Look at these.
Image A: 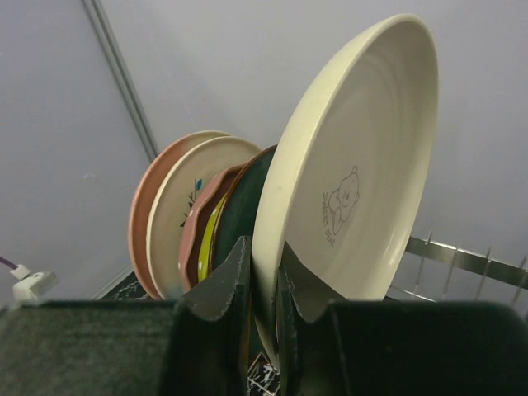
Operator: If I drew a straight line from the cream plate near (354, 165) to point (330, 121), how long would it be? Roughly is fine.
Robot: ~47 millimetres
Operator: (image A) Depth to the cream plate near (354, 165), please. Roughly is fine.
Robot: ~205 millimetres
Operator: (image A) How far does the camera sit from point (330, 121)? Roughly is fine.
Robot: ~168 millimetres
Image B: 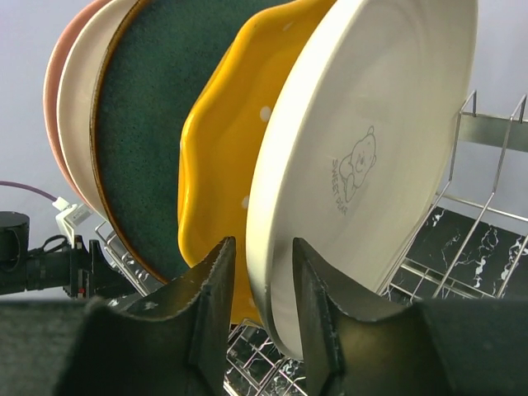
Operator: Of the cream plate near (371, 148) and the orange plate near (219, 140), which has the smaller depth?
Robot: the orange plate
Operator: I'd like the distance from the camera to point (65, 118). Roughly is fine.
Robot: ~205 millimetres
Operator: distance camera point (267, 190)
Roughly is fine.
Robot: ~112 millimetres
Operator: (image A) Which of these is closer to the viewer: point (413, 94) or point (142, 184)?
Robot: point (413, 94)
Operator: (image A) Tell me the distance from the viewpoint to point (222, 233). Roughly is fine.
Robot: ~252 millimetres
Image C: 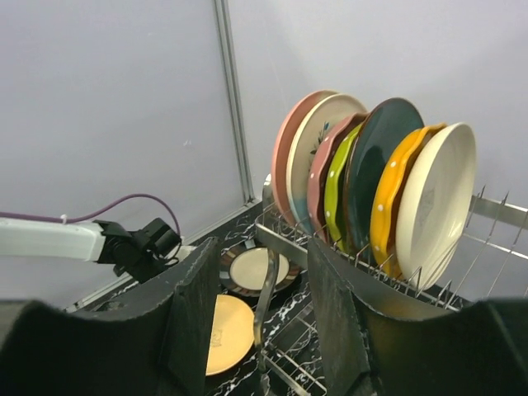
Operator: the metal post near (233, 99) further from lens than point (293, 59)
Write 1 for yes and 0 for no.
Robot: 1
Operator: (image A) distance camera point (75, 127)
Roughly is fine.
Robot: ~775 millimetres
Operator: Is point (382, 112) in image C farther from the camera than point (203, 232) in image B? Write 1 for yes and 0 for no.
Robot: 1
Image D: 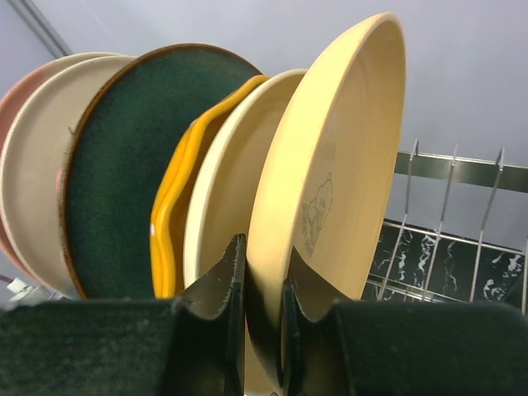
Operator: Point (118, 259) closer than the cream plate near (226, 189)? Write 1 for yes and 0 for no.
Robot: 0
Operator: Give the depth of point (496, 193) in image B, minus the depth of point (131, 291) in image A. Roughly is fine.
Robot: -372 millimetres
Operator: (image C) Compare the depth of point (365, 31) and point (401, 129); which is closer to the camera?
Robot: point (401, 129)
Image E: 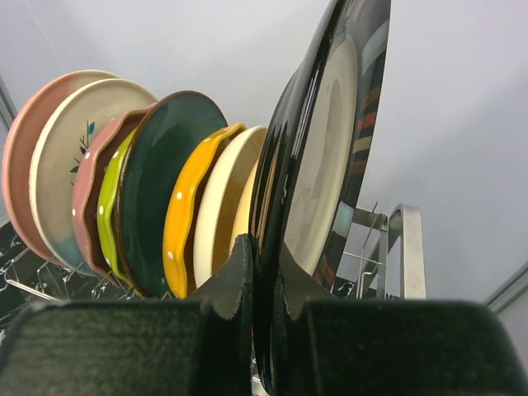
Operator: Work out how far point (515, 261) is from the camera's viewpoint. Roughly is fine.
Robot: ~589 millimetres
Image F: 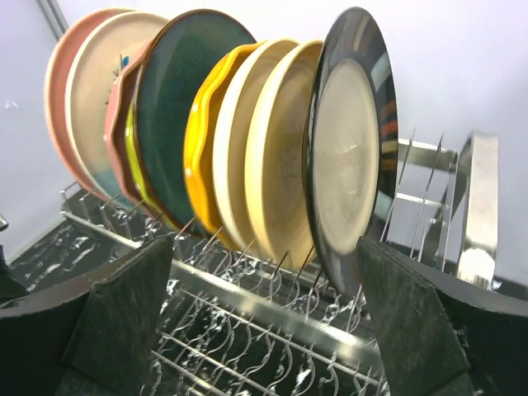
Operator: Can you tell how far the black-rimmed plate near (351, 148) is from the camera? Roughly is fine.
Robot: ~276 millimetres
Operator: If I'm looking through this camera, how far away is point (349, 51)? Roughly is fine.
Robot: ~238 millimetres
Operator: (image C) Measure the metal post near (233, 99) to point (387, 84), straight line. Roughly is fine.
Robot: ~509 millimetres
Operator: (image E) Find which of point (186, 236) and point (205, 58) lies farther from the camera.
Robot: point (205, 58)
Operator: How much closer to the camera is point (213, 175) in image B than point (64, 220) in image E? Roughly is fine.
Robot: 144 millimetres
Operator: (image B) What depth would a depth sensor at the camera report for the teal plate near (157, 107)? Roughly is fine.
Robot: ~166 millimetres
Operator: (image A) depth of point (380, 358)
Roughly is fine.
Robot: ~30 millimetres
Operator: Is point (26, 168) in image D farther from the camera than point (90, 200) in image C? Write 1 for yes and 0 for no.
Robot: 0
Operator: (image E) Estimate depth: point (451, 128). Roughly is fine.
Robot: ~484 millimetres
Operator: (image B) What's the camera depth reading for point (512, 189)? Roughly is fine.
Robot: ~467 millimetres
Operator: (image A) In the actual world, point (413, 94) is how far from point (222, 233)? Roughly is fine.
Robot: ~167 millimetres
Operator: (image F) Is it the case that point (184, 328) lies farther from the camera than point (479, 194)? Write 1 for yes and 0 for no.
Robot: 1
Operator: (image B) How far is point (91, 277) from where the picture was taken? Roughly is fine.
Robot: ~504 millimetres
